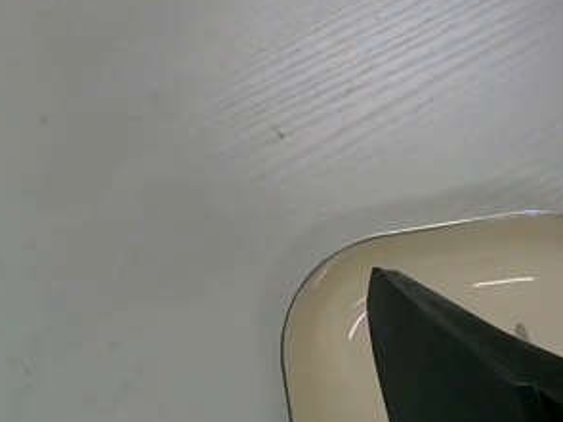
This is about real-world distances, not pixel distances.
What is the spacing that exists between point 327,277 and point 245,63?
10.6cm

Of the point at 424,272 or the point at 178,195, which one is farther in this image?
the point at 178,195

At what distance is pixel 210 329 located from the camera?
0.349 metres

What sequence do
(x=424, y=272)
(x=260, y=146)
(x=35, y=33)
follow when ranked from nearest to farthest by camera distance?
(x=424, y=272) < (x=260, y=146) < (x=35, y=33)

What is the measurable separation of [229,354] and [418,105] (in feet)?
0.454

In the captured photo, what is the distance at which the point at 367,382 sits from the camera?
0.327 meters

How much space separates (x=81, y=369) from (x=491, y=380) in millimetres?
297

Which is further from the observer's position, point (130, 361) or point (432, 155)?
point (130, 361)

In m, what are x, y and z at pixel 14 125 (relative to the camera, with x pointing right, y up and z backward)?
(-0.138, 0.044, -0.376)

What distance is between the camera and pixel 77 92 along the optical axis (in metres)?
0.370

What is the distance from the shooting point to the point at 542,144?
32.5 cm

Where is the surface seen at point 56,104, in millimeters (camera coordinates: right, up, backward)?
(-114, 54, -372)

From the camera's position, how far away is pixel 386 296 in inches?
5.61

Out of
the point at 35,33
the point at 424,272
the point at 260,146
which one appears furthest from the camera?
the point at 35,33

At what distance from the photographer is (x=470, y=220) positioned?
1.057 feet

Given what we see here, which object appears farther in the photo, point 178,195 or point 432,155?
point 178,195

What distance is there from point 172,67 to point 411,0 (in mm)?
113

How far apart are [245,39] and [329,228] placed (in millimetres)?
97

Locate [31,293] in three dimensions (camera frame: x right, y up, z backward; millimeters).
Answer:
(-126, -41, -368)

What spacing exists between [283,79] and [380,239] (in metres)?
0.085

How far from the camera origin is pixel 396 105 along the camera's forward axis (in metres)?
0.338

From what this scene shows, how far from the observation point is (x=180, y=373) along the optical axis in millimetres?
350

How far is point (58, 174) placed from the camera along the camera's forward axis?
369 mm
